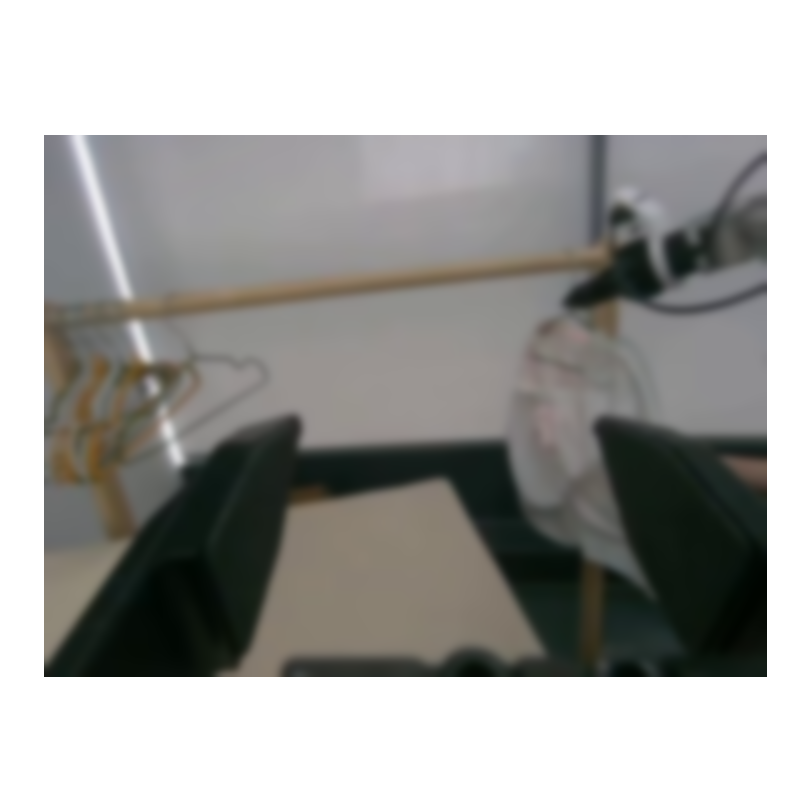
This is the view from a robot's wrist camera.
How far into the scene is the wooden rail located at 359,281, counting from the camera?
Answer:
643 mm.
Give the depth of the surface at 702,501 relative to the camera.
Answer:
70 mm.
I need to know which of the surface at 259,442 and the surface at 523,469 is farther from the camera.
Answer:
The surface at 523,469.
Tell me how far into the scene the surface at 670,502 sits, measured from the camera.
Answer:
79 mm.
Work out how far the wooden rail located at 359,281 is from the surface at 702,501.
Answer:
615 mm.
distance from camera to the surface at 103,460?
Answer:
552 mm.
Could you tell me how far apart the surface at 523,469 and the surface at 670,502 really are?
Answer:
721 mm.
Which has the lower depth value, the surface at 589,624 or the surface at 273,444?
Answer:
The surface at 273,444.
